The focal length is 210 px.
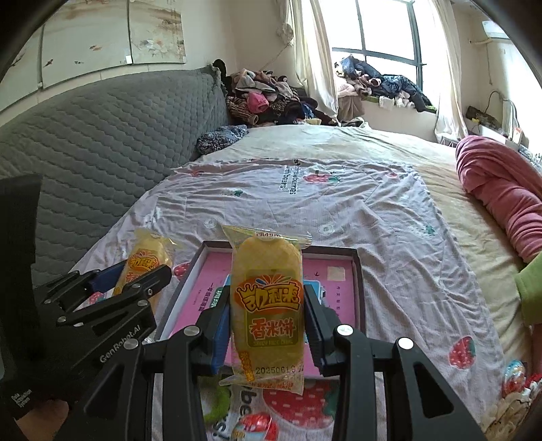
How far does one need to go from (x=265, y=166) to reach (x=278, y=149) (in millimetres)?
261

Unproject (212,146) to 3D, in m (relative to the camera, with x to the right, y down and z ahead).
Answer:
(-0.315, -0.502, 1.045)

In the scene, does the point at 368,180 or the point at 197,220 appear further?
the point at 368,180

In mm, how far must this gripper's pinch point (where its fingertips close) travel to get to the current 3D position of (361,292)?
218

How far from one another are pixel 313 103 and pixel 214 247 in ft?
6.277

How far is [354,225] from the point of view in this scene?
41.9cm

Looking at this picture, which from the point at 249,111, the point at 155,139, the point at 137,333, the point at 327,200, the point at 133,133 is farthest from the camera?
the point at 249,111

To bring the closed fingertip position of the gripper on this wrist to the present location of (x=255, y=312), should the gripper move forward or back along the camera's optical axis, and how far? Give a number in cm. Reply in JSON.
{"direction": "back", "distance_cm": 3.2}

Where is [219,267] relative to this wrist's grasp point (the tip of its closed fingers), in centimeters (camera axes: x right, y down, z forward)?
(-9.7, 2.2, 26.1)

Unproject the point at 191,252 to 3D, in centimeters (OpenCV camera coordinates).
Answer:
(-16.8, 3.4, 43.2)

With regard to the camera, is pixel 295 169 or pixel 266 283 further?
pixel 295 169

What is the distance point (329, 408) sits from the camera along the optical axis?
0.187 m

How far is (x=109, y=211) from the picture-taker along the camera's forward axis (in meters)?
0.592

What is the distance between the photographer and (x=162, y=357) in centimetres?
6.2

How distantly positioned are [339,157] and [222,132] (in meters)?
0.767

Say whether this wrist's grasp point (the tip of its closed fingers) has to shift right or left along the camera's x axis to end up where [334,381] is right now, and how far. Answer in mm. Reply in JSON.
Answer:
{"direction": "right", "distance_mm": 77}

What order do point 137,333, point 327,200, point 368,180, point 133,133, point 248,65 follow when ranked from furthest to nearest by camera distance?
point 248,65, point 133,133, point 368,180, point 327,200, point 137,333

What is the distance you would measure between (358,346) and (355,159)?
0.809 meters

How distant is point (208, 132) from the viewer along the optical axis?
1.159 meters

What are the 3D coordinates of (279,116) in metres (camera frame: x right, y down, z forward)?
(0.088, -0.980, 1.494)

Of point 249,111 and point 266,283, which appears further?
point 249,111

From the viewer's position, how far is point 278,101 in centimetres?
145.6

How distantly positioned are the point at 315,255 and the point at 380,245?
0.449 ft

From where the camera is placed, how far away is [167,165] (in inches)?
34.58

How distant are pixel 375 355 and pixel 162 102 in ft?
3.899

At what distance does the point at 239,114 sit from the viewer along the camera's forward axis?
55.07 inches

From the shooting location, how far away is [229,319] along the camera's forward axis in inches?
3.78
